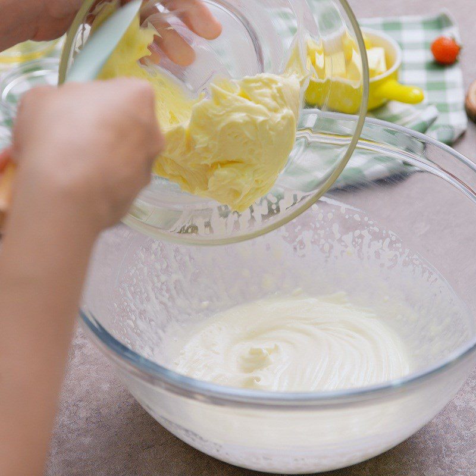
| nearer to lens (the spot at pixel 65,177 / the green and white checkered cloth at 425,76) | The spot at pixel 65,177 |
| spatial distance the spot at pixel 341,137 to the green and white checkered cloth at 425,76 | 48.8 cm |
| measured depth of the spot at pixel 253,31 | 104.4 cm |
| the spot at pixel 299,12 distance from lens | 101.3 cm |
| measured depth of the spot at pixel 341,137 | 101.5 cm |
